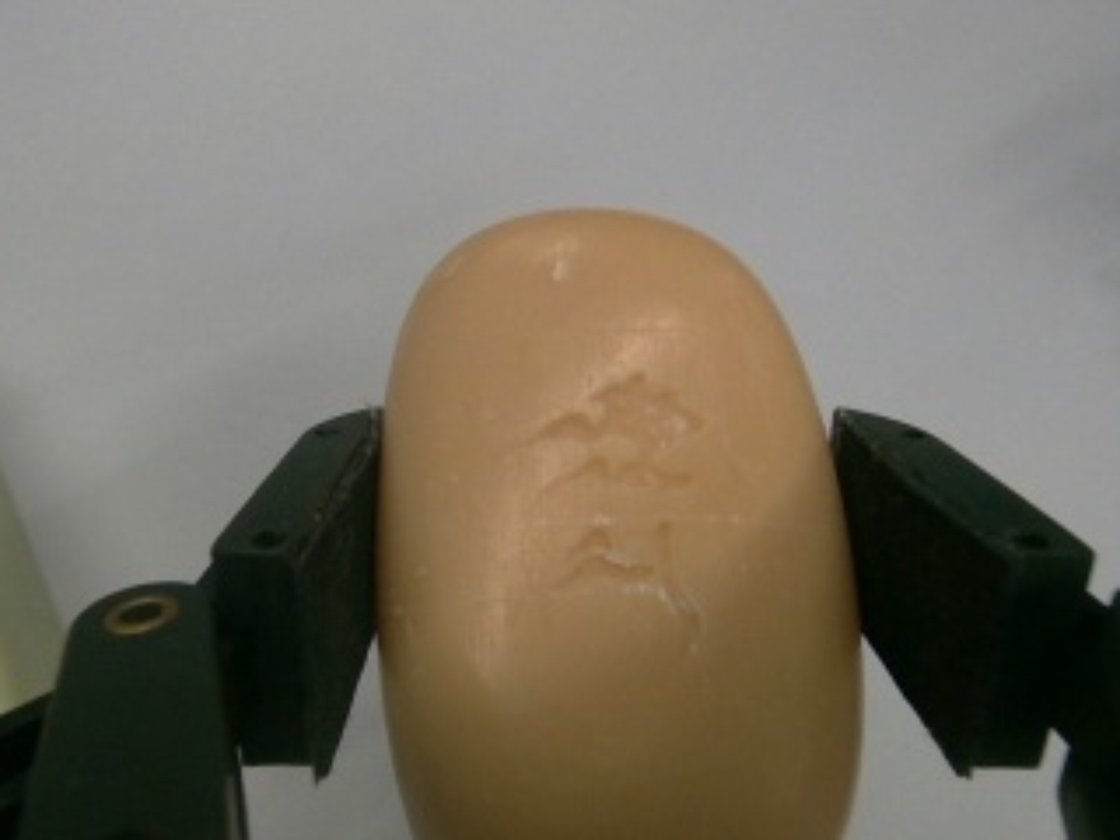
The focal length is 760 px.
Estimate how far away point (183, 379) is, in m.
0.20
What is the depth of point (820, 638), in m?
0.08
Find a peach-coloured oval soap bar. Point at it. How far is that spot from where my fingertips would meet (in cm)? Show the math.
Where the fingertips would meet: pixel (593, 470), depth ≈ 11.4 cm
Peach-coloured oval soap bar: pixel (617, 614), depth ≈ 7.4 cm
Ahead = object depth − fingertip depth = 7.4 − 11.4 = -4.0 cm
Right of the fingertips ≈ -0.1 cm
Down from the fingertips ≈ 1.1 cm
Total distance = √(ahead² + right² + down²) = √((-4.0)² + (-0.1)² + 1.1²) = 4.1 cm
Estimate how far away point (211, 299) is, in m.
0.21
